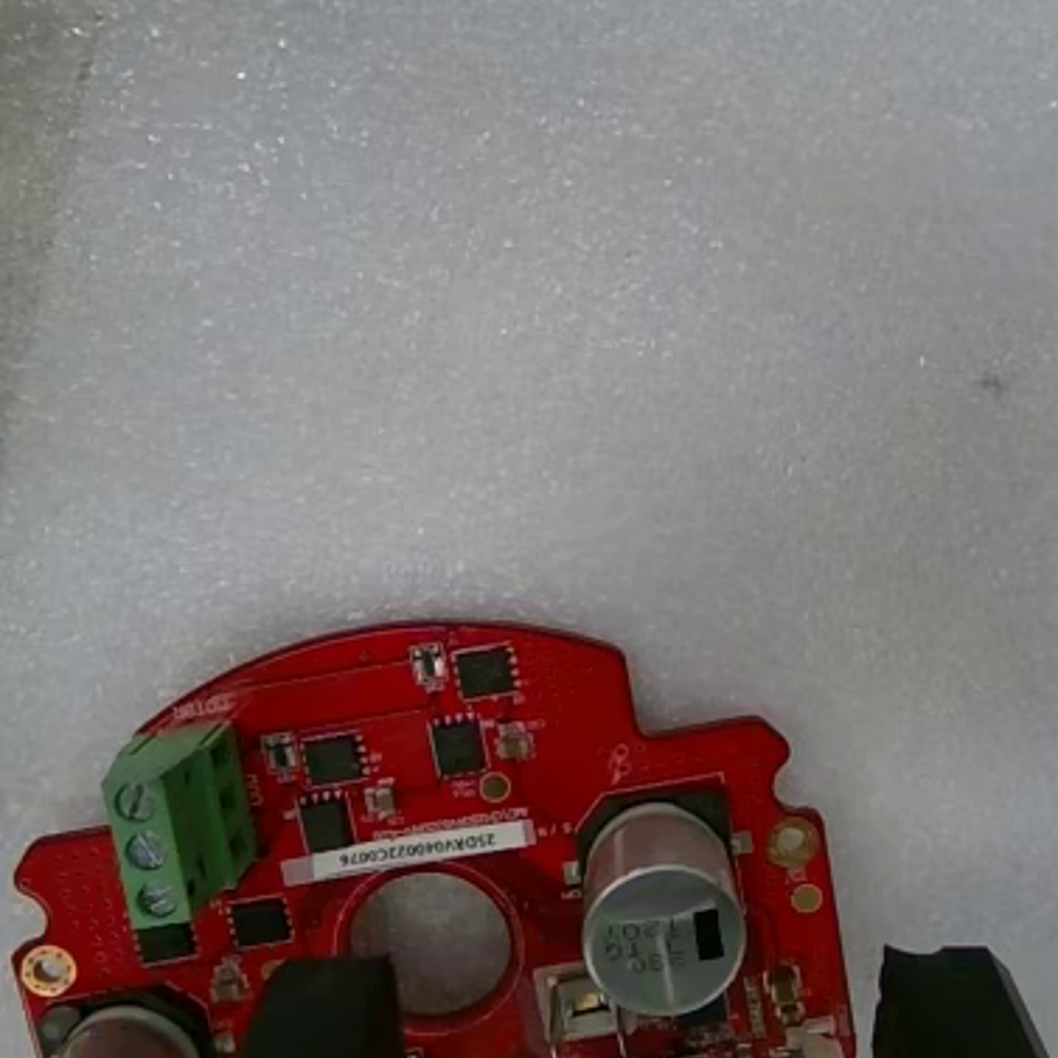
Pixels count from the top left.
the metal cylinder at 660,907 width across - 1.5 cm
sensor-to-red circuit board distance - 12.0 cm
